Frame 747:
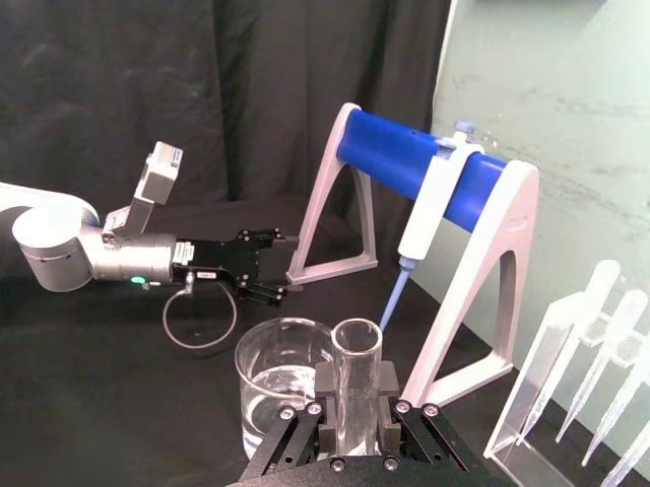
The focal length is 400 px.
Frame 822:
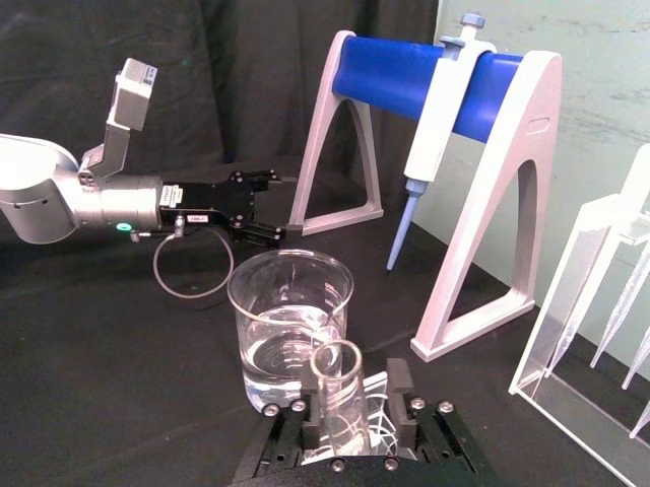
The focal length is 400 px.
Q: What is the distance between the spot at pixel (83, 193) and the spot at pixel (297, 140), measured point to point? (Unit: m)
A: 0.599
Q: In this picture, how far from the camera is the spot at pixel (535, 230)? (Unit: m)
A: 0.390
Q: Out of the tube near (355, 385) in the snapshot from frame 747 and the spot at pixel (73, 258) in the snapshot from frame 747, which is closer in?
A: tube near (355, 385) in the snapshot from frame 747
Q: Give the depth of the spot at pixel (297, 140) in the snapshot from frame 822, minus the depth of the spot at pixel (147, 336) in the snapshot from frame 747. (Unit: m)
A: 0.417
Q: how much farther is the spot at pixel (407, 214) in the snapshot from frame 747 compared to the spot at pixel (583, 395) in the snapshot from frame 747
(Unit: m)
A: 0.748
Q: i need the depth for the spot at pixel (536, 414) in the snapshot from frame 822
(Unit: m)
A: 0.344
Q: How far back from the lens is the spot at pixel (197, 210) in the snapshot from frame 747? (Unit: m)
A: 0.853
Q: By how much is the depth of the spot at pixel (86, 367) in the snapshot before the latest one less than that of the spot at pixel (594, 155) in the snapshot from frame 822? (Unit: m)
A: 0.190
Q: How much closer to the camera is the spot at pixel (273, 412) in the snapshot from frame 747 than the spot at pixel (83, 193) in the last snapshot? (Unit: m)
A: 0.073
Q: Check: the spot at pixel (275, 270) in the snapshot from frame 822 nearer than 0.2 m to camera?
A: no
